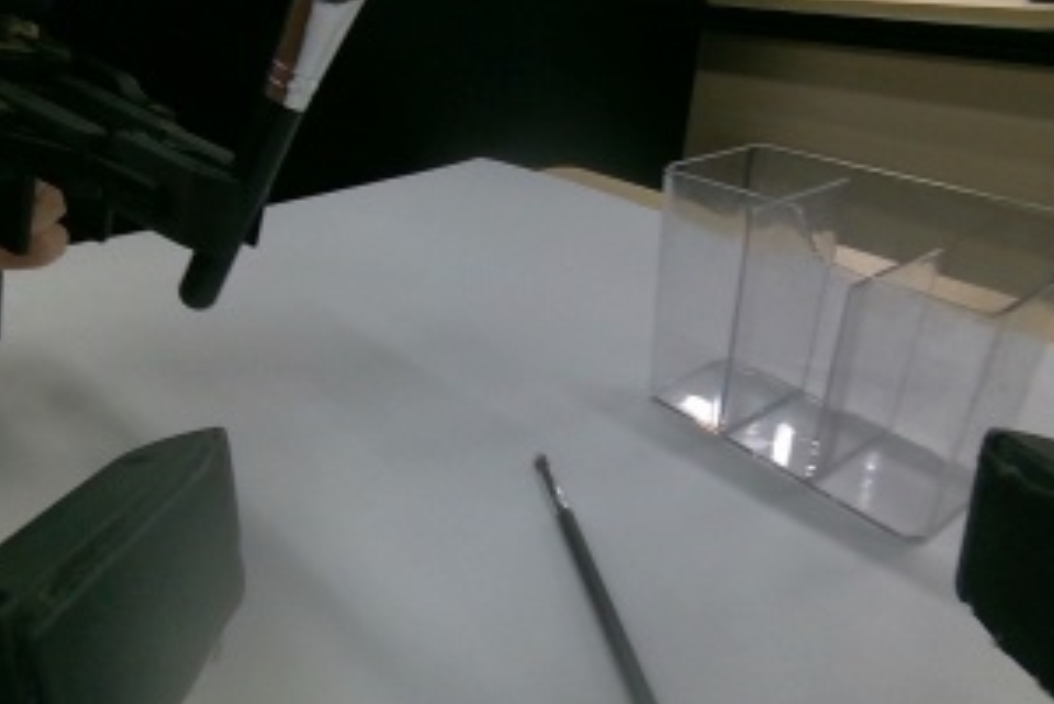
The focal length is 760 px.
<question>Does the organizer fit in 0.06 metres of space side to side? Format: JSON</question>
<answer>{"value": false}</answer>
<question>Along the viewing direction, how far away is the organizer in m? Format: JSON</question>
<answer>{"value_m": 0.233}</answer>
